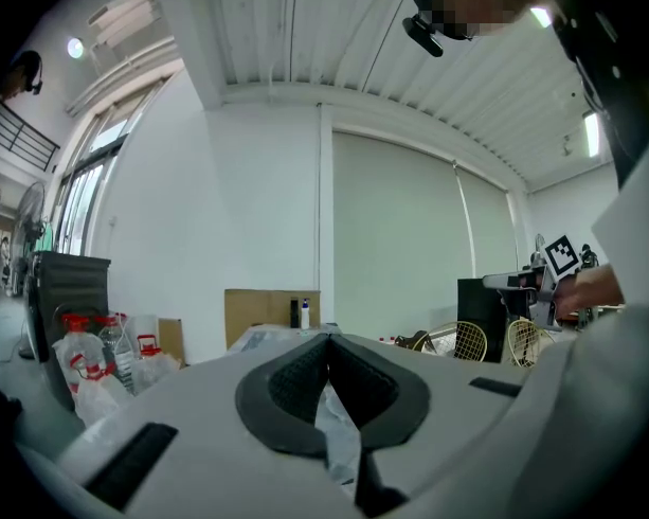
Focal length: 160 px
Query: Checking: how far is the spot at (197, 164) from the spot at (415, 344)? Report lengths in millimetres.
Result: 2231 mm
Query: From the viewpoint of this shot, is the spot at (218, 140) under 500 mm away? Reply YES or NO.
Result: NO
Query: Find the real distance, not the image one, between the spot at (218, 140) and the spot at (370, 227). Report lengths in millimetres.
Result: 1475 mm
